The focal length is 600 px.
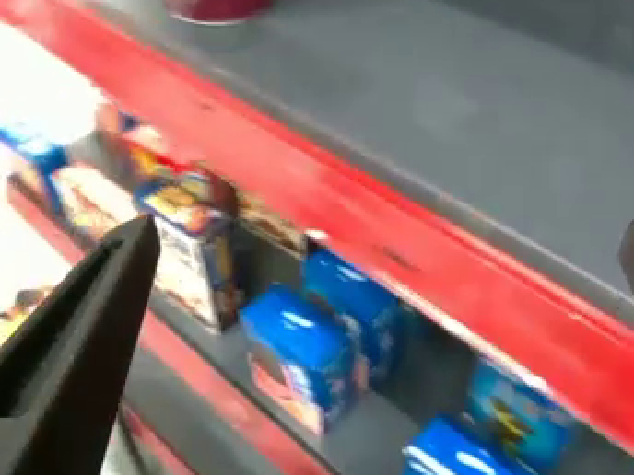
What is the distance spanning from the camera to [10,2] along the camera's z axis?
43.1 centimetres

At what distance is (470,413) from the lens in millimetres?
577

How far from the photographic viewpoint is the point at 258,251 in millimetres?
768

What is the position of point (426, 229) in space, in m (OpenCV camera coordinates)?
(0.046, -0.003, 0.248)

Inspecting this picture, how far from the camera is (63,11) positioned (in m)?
0.387

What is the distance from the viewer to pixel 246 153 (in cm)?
31.0

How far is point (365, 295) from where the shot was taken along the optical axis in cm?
55.6

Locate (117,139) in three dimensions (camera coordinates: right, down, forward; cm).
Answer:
(-29.6, -14.6, 91.9)

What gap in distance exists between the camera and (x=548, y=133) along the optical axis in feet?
0.904

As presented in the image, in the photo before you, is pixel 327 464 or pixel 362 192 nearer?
pixel 362 192

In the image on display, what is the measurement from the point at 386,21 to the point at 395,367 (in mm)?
392

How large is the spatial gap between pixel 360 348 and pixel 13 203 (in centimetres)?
60.8

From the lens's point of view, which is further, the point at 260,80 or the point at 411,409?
the point at 411,409

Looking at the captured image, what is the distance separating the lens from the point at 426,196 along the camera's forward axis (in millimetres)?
254

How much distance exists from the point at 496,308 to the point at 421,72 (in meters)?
0.143

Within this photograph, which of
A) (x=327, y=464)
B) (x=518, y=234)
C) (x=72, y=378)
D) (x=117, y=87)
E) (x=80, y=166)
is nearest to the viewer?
(x=72, y=378)

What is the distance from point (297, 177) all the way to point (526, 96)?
0.399 ft

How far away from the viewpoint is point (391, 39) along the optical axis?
34.2cm

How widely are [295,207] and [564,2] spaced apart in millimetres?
219

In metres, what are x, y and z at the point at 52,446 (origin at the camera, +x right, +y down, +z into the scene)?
(-0.034, 0.027, 0.079)

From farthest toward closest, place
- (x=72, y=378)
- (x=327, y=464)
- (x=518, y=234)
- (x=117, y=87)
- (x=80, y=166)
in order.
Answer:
(x=80, y=166)
(x=327, y=464)
(x=117, y=87)
(x=518, y=234)
(x=72, y=378)

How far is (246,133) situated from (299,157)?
0.036 m

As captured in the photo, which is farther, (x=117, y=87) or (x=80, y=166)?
(x=80, y=166)
